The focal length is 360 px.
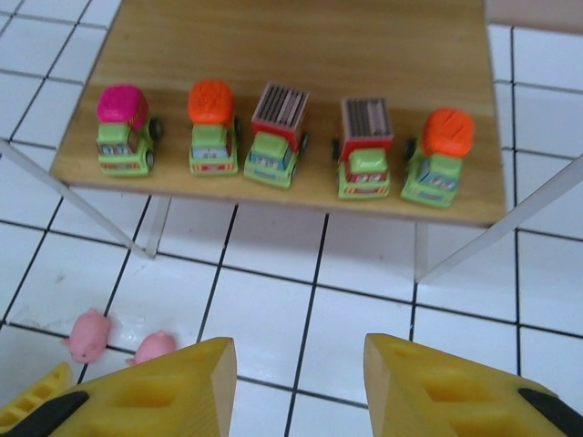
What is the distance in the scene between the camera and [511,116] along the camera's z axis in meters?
0.432

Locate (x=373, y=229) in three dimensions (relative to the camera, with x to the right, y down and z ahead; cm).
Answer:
(8.7, 0.8, 38.4)

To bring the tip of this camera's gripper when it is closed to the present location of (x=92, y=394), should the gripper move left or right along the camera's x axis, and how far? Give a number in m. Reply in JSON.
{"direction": "left", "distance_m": 0.037}

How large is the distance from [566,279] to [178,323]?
39.0cm

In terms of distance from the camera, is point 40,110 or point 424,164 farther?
point 40,110

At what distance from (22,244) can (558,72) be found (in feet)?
2.208

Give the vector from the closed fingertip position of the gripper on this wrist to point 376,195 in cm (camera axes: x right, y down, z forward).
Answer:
(4.9, -5.0, 12.1)

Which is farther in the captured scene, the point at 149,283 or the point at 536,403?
the point at 149,283

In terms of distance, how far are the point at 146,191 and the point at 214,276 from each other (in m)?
0.158

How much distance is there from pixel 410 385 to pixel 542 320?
1.196ft

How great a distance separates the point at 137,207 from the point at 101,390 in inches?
14.44

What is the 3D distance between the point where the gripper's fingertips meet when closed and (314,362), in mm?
263

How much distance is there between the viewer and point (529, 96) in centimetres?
44.2

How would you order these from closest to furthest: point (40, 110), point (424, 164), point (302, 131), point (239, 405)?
point (424, 164)
point (302, 131)
point (239, 405)
point (40, 110)

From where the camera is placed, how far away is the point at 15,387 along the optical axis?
0.336 metres

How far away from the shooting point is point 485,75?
0.252 meters

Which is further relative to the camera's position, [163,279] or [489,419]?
[163,279]

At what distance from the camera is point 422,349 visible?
0.258 ft

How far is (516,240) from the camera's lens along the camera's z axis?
375 mm

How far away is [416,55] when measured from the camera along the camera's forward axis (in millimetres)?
262

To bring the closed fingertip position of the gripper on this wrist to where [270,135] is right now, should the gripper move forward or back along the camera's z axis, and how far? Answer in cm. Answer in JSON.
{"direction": "forward", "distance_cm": 11.0}

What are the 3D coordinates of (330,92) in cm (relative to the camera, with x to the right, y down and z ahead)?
(2.7, -9.1, 25.1)

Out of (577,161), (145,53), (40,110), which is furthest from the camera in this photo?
(40,110)

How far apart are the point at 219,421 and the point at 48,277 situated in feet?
1.256

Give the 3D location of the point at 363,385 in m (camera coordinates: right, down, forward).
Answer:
(0.067, 0.150, 0.329)

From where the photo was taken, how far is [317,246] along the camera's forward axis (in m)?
0.379

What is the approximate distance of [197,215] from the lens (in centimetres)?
39.6
